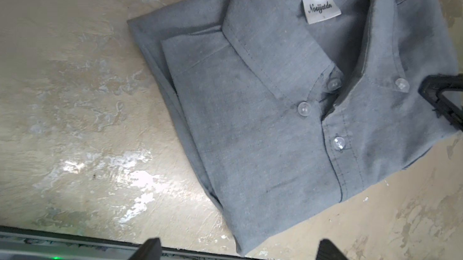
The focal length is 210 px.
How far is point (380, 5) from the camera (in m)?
0.191
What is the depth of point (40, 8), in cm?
14.7
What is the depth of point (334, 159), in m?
0.212
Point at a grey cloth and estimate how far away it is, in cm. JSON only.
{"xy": [238, 58], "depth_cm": 17.3}
